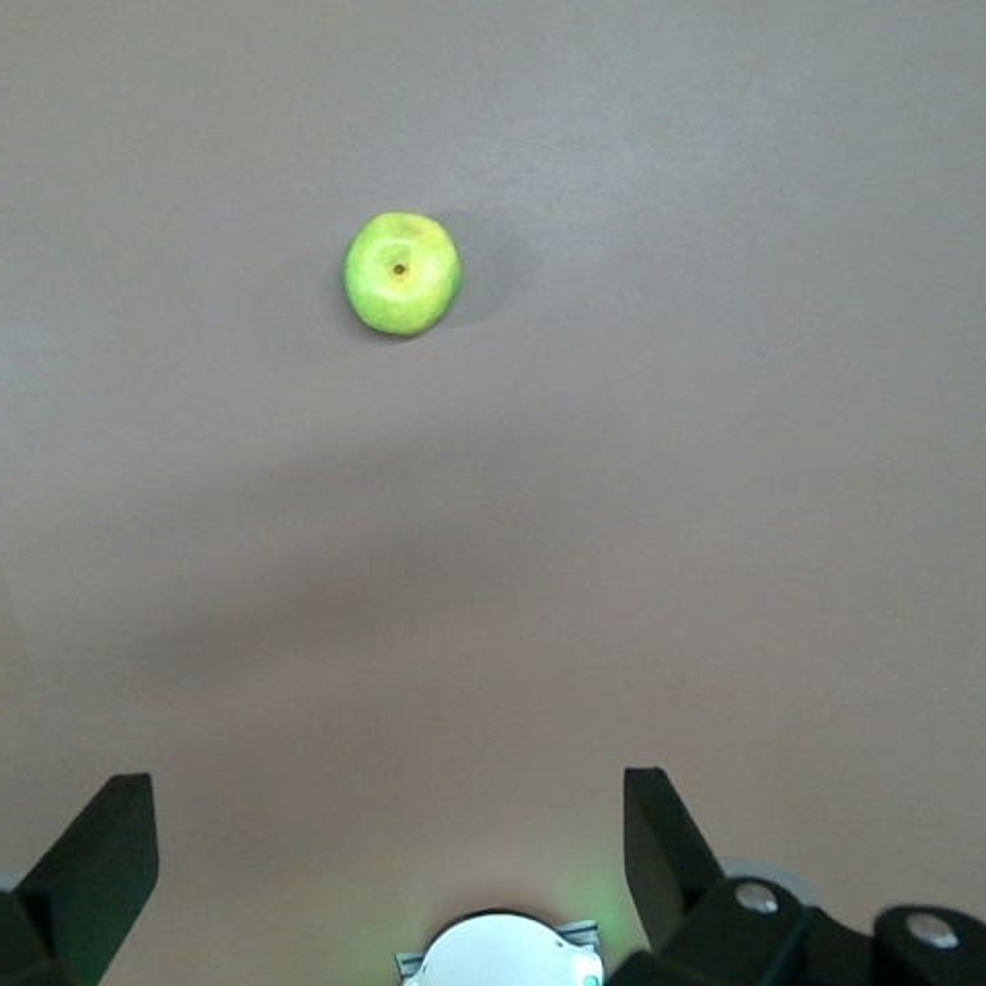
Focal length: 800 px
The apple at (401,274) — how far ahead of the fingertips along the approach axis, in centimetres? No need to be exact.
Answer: 39
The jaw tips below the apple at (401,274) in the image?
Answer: yes
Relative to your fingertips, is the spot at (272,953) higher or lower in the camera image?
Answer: lower
